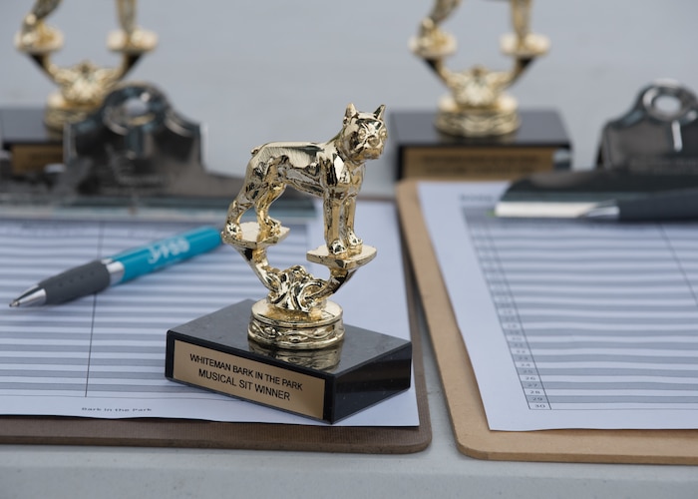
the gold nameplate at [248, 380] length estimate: 2.7 inches.
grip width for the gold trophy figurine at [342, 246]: 2.7 inches.
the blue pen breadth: 0.6 inches.
